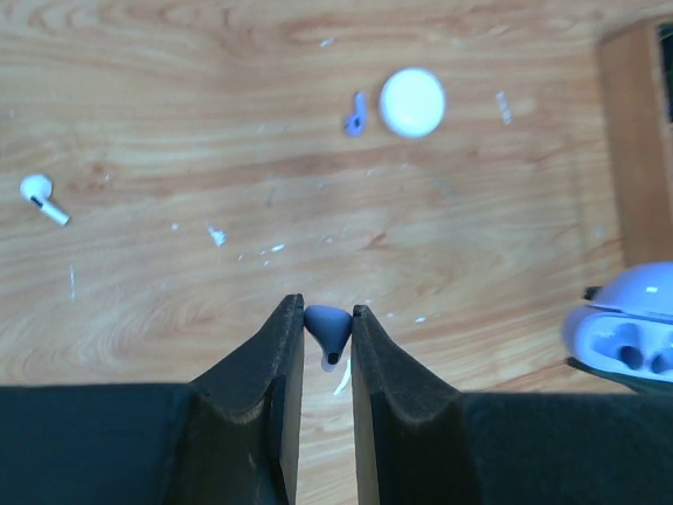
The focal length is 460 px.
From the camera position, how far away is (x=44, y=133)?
10.83 inches

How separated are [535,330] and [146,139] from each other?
34.1 cm

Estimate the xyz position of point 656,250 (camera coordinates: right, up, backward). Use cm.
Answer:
(27.8, 0.2, -39.7)

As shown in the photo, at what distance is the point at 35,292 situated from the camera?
0.28 meters

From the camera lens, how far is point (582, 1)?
1.314ft

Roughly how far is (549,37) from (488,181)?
5.48 inches

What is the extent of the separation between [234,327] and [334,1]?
0.24 metres

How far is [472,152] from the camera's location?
369 millimetres

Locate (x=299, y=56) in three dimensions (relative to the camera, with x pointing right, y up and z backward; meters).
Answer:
(-0.026, 0.139, -0.324)

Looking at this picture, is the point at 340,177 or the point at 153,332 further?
the point at 340,177

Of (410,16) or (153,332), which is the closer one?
(153,332)

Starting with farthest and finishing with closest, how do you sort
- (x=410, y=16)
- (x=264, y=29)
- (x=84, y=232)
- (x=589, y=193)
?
(x=589, y=193) > (x=410, y=16) > (x=264, y=29) > (x=84, y=232)

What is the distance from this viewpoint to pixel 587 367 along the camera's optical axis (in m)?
0.17

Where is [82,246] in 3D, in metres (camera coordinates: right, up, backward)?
(-0.160, 0.004, -0.283)

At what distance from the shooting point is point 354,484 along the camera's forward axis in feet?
1.13

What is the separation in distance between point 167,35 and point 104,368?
0.22 meters

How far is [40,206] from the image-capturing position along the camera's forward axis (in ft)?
0.87

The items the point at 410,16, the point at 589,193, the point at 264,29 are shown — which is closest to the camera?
the point at 264,29

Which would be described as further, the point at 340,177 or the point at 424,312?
the point at 424,312

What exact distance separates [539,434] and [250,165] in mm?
301

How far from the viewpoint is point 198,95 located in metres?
0.30

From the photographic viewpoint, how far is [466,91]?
0.37 meters
